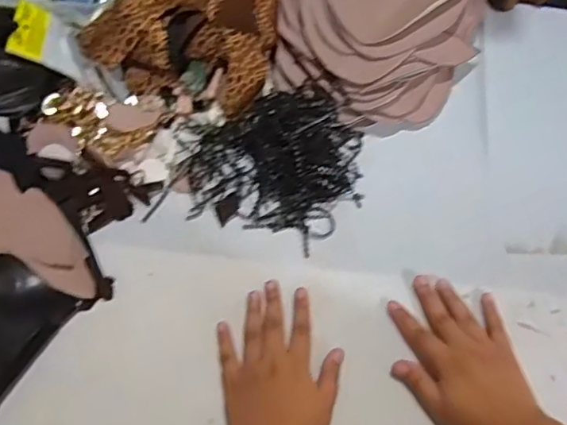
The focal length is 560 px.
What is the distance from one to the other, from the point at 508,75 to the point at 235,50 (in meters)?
0.32

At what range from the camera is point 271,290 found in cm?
52.4

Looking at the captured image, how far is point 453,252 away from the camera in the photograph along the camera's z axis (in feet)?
1.77

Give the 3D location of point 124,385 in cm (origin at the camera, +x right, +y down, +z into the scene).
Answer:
(-13.8, 15.0, 51.5)

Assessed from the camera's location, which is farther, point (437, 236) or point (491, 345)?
point (437, 236)

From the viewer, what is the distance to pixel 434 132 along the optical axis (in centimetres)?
59.0

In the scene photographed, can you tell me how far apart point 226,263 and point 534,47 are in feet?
1.44

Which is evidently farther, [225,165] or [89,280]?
[225,165]

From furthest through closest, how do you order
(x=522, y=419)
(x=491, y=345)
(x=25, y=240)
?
(x=25, y=240) → (x=491, y=345) → (x=522, y=419)

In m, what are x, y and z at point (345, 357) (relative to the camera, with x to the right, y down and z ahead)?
(0.055, 0.127, 0.504)

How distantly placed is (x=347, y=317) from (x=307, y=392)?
8.2cm

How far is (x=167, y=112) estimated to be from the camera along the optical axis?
581mm

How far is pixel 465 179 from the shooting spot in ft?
1.87

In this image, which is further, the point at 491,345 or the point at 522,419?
the point at 491,345

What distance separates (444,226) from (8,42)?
0.45m

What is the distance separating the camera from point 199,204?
0.56 meters

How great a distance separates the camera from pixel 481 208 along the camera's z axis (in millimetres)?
559

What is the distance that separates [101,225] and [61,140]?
0.09 meters

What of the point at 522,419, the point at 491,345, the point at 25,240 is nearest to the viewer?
the point at 522,419

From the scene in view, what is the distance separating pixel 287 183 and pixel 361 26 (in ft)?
0.61

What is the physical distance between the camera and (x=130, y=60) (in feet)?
1.86

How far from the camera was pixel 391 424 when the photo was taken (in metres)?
0.48

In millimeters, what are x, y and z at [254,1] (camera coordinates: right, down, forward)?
(-31, -226, 581)
